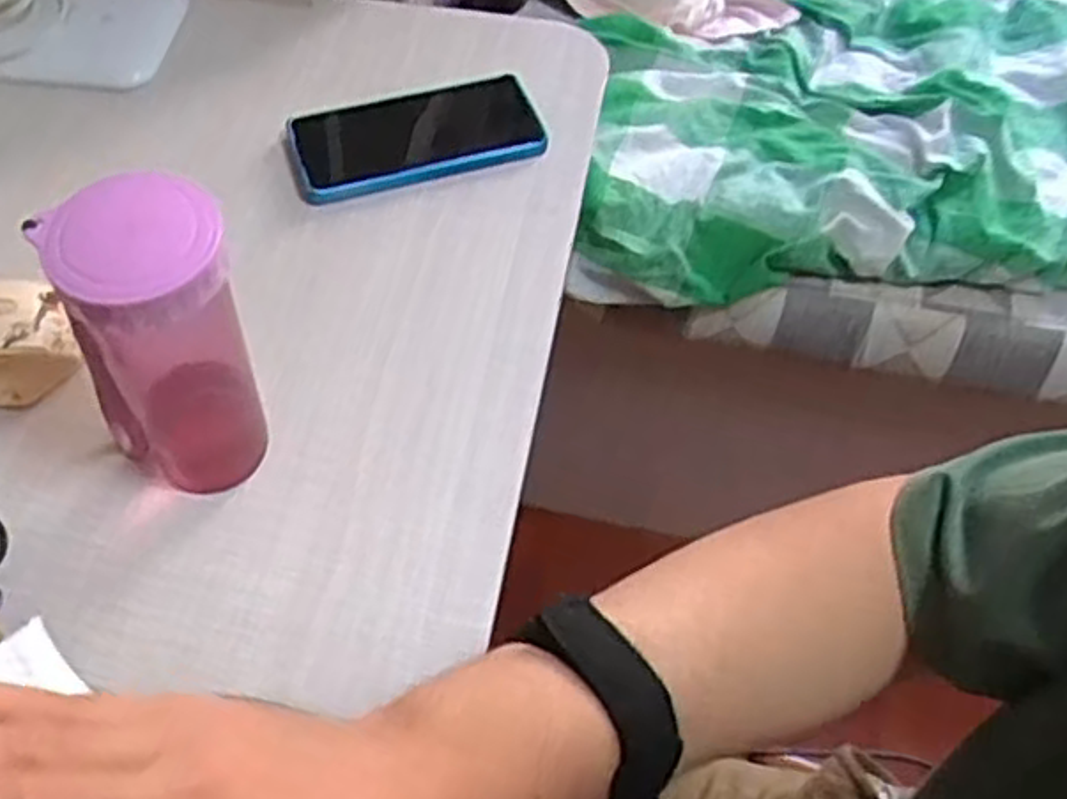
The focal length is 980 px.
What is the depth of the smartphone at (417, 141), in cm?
66.4
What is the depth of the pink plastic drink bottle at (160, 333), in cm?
45.8
